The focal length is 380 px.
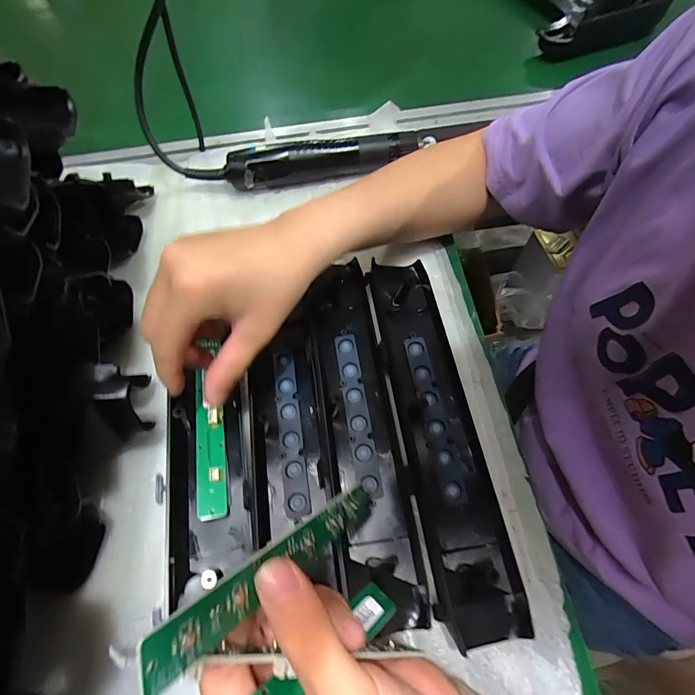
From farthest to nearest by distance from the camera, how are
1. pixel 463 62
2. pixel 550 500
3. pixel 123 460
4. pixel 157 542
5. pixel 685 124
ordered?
pixel 463 62 > pixel 550 500 > pixel 123 460 > pixel 157 542 > pixel 685 124

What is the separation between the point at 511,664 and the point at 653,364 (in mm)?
194

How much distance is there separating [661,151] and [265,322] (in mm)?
249

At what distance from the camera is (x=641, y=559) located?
0.267 metres

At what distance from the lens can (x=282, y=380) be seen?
304 millimetres

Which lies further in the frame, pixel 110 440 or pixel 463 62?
pixel 463 62

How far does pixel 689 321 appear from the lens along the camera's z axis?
0.205m

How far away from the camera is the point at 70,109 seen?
23.7cm

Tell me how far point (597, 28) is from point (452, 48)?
1.536ft

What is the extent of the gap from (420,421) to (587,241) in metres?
0.182

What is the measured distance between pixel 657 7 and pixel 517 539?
644mm

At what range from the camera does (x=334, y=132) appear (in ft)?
1.497

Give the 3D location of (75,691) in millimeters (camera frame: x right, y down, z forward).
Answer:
(-160, 203, 226)

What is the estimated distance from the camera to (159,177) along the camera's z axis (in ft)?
1.366

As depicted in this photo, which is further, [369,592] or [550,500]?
[550,500]

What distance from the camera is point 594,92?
0.260 m

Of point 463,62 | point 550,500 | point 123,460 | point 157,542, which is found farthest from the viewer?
point 463,62

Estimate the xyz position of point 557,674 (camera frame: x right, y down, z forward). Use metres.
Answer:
(0.121, 0.189, 0.221)

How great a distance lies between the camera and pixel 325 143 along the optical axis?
38.7 centimetres

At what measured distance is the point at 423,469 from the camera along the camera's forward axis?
268mm

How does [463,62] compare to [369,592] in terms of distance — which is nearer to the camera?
[369,592]

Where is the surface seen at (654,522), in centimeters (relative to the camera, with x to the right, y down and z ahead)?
(19.3, 11.0, 24.1)

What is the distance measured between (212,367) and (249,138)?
34.8 cm
